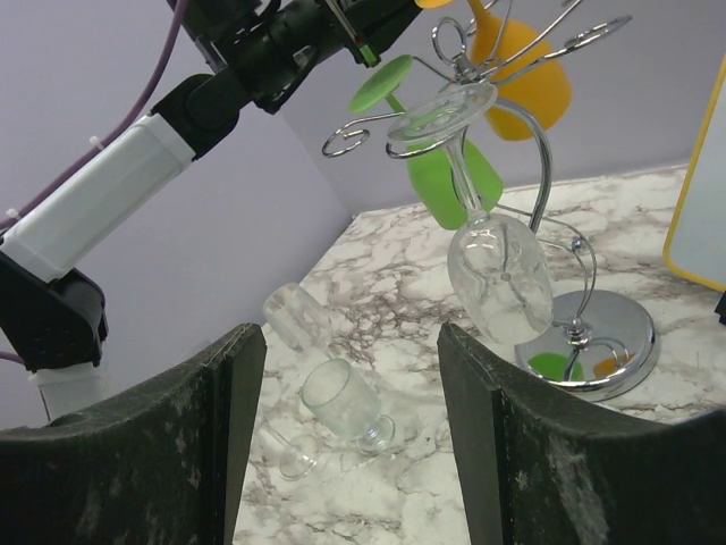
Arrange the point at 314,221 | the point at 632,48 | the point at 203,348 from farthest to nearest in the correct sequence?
the point at 314,221 → the point at 203,348 → the point at 632,48

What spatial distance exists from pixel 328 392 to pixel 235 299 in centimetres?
52.9

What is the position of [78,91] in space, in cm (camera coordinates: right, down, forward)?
(-49.2, -31.5, 75.1)

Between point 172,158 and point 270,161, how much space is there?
0.62 meters

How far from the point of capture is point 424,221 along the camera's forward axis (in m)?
0.91

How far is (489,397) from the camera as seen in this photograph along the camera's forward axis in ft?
0.28

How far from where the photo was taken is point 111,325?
0.79m

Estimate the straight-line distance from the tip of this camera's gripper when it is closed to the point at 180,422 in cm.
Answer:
7.2

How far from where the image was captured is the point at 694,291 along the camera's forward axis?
18.64 inches

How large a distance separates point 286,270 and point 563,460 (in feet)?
3.31

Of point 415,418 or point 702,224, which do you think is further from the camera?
point 415,418

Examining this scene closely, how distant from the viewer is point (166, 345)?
85.2cm

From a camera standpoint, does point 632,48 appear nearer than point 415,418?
No

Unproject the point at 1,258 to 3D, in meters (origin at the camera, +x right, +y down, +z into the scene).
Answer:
(-0.309, -0.015, 0.372)

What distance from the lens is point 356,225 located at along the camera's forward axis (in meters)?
1.08

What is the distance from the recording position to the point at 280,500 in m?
0.56

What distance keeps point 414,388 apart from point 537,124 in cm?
35.6

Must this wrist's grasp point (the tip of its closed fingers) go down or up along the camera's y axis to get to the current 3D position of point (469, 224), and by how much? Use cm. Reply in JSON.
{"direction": "up", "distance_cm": 5.6}

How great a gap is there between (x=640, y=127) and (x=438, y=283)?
37.5 centimetres

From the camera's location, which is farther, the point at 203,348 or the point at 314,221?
the point at 314,221

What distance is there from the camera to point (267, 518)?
54.8 cm

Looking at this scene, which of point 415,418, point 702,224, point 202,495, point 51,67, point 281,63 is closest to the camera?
point 202,495

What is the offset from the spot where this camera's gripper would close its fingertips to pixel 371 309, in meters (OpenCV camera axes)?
(0.015, 0.039, 0.625)

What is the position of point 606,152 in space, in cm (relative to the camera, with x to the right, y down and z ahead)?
(38.1, -19.5, 69.9)

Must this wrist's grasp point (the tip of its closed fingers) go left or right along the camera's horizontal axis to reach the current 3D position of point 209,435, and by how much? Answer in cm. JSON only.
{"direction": "left", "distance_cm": 2.9}

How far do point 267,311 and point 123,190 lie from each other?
0.761 ft

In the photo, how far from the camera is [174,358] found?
0.86 metres
